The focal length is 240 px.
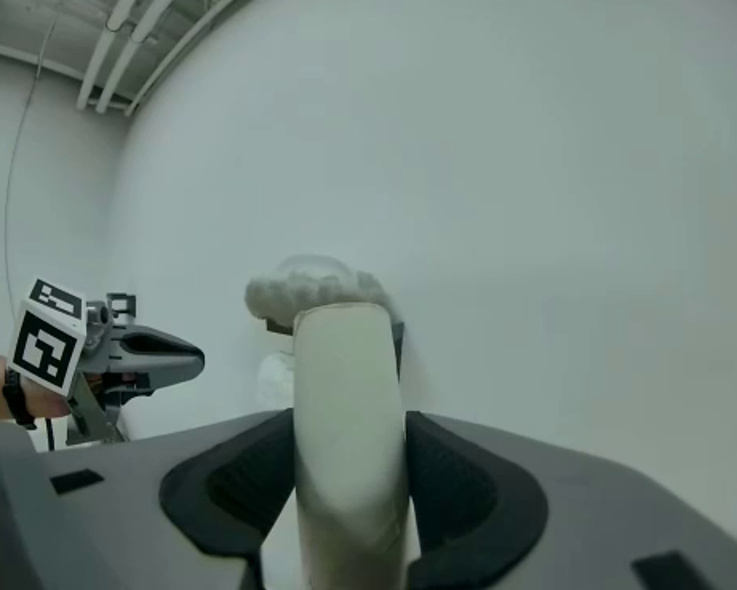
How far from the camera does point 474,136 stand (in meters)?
0.27

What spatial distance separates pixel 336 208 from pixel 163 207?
2.367 feet

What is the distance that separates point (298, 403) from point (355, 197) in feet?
0.98

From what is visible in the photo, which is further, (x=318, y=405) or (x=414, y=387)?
(x=414, y=387)

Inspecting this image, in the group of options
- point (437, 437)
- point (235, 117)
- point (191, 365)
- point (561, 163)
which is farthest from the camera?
point (235, 117)

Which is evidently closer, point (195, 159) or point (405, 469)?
point (405, 469)

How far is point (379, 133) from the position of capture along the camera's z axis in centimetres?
31.6

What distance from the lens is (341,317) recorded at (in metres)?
0.10

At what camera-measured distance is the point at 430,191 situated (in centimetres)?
29.0

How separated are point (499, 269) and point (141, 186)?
138.2 cm

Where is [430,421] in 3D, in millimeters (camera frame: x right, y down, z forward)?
(28, 56, 99)

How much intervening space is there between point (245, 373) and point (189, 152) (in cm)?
68.8

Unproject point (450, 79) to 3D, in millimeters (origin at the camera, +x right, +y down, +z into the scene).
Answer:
(123, -310, 273)

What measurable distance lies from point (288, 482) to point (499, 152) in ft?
1.20

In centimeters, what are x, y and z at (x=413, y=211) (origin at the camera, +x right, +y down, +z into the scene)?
(5.8, -10.6, 30.0)

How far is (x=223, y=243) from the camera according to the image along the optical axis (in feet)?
1.52

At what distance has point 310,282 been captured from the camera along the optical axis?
257mm

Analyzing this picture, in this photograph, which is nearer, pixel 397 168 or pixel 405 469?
pixel 405 469

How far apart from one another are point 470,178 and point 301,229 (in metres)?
0.26

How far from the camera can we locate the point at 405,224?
304mm

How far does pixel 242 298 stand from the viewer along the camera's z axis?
1.424 ft

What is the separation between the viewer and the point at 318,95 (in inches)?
14.30

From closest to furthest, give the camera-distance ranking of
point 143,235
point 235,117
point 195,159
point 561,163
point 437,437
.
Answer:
1. point 437,437
2. point 561,163
3. point 235,117
4. point 195,159
5. point 143,235
